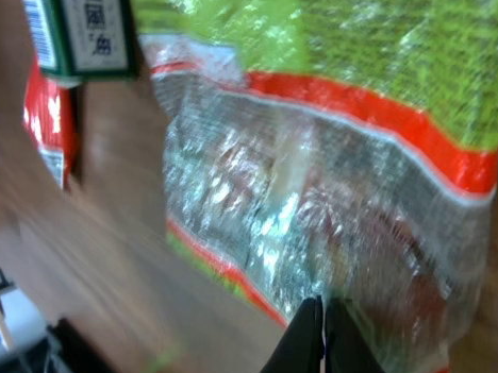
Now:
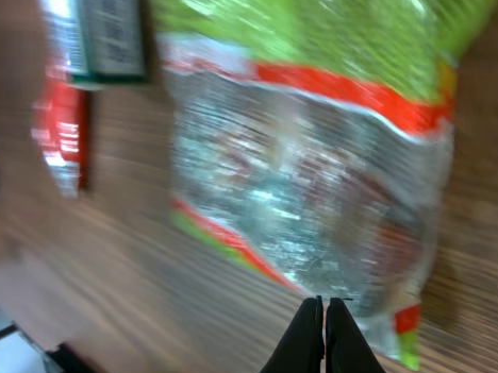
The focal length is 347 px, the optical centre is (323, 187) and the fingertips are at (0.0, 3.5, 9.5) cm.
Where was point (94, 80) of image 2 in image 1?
[64, 74]
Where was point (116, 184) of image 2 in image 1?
[107, 179]
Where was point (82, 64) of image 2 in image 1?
[49, 55]
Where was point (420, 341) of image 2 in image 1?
out of view
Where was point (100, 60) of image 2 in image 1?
[74, 52]
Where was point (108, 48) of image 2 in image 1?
[84, 39]
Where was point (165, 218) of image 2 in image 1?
[158, 224]
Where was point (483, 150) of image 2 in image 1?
out of view
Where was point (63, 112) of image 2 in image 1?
[49, 103]
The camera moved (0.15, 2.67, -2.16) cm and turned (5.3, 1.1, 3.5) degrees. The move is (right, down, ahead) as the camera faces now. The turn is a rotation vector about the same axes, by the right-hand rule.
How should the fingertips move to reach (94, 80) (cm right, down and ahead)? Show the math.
Match in image 1: (64, 74)
Lens distortion: small
Without the rotation = (64, 74) rotated by (-5.3, -1.1, -3.5) degrees = (54, 123)
Disparity in y = 123 - 80 = 43 px
Pixels from centre = 123 - 187 = -64 px
Depth = (focal length * move down - pixels from centre * move ahead) / disparity = (347 * 2.67 - (-64) * (-2.16)) / 43 = (926.49 - 138.24) / 43 = 788.25 / 43 = 18.3 cm
Right of the camera: about -12.3 cm
Down from the camera: about -5.7 cm
Offset = (right, down, depth) - fingertips = (-12.3, -5.7, 18.3) - (0.0, 3.5, 9.5) = (-12.3, -9.2, 8.8) cm
Is that point where the fingertips would close? no
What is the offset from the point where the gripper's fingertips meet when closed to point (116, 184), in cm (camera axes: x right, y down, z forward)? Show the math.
Match in image 1: (107, 179)
Lens distortion: small
Without the rotation = (107, 179) rotated by (-5.3, -1.1, -3.5) degrees = (98, 225)
Disparity in y = 225 - 184 = 41 px
Pixels from centre = 225 - 187 = 38 px
Depth = (focal length * move down - pixels from centre * move ahead) / disparity = (347 * 2.67 - 38 * (-2.16)) / 41 = (926.49 - (-82.08)) / 41 = 1008.57 / 41 = 24.6 cm
Right of the camera = (x - centre x) * depth / focal length = (116 - 323) * 24.6 / 347 = -14.7 cm
Down from the camera = (y - centre y) * depth / focal length = (184 - 187) * 24.6 / 347 = -0.2 cm
Offset = (right, down, depth) - fingertips = (-14.7, -0.2, 24.6) - (0.0, 3.5, 9.5) = (-14.7, -3.7, 15.1) cm
Is that point where the fingertips would close? no
